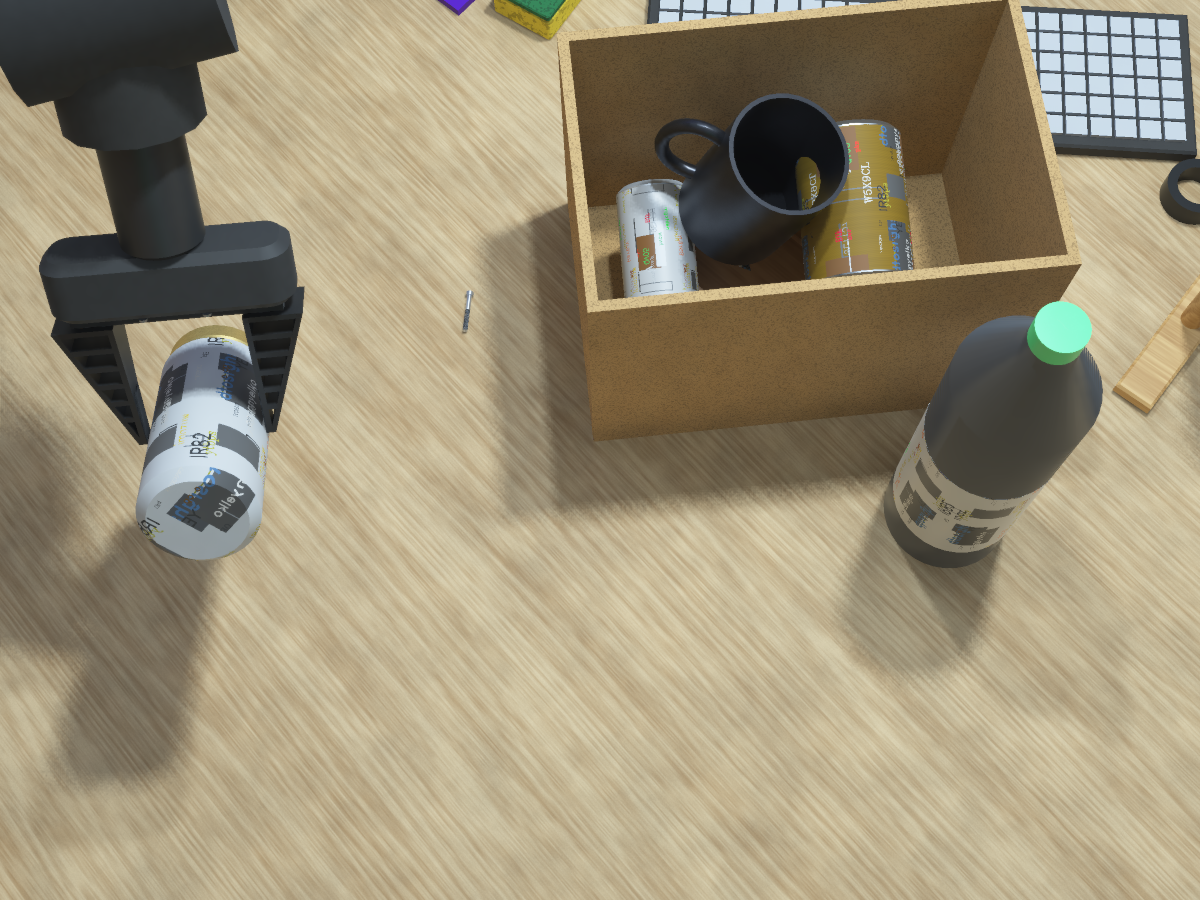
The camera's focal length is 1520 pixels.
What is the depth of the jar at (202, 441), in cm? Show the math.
True span: about 6.5 cm
Edges: (150, 431), (267, 454)
Apparent span = sqrt((267 - 150)^2 + (454 - 431)^2) = 119 px
Depth = focal length * true span / apparent span = 1520 * 6.5 / 119 = 83.0 cm
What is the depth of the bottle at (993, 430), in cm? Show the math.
True span: about 8.7 cm
Edges: (938, 386), (1051, 476)
Apparent span = sqrt((1051 - 938)^2 + (476 - 386)^2) = 144 px
Depth = focal length * true span / apparent span = 1520 * 8.7 / 144 = 91.8 cm
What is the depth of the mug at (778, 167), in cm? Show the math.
True span: about 12.4 cm
Edges: (679, 204), (845, 143)
Apparent span = sqrt((845 - 679)^2 + (204 - 143)^2) = 177 px
Depth = focal length * true span / apparent span = 1520 * 12.4 / 177 = 106.5 cm
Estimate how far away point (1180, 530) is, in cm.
108.6
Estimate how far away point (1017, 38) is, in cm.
97.2
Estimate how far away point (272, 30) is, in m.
1.243
